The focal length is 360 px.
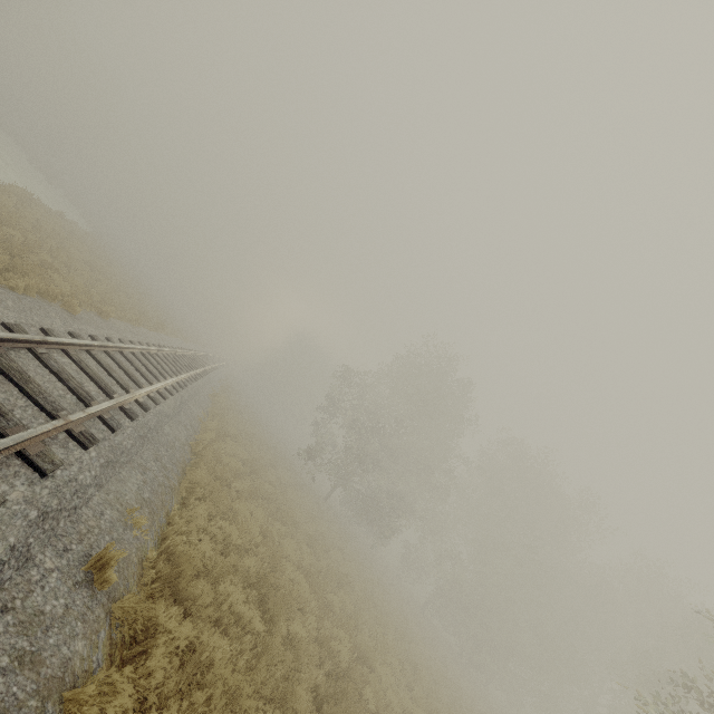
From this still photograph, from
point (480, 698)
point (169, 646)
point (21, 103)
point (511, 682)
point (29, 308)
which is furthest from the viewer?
point (21, 103)

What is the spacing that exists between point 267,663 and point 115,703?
356 centimetres

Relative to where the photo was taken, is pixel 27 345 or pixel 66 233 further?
pixel 66 233

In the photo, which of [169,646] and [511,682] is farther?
[511,682]

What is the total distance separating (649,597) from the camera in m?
30.0

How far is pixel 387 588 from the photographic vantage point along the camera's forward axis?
83.7 ft

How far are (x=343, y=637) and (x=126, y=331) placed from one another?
13300 mm

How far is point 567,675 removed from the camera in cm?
2564

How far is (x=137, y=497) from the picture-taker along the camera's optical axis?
232 inches

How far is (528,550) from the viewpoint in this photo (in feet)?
87.7

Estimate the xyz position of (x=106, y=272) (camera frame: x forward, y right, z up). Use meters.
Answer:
(22.45, -15.75, 5.30)

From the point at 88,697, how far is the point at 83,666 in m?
0.38

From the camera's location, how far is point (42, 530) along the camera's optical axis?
368 centimetres

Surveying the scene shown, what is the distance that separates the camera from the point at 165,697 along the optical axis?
3797mm

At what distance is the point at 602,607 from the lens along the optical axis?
29.4m

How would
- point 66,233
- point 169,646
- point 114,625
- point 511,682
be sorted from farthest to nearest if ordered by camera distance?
1. point 511,682
2. point 66,233
3. point 169,646
4. point 114,625

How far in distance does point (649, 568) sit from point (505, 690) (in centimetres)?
1655

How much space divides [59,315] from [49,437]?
238 inches

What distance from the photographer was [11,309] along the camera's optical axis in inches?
278

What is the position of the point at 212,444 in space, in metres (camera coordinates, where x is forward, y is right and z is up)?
(12.66, -5.12, -3.10)

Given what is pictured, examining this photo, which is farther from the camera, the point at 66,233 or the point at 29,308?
the point at 66,233
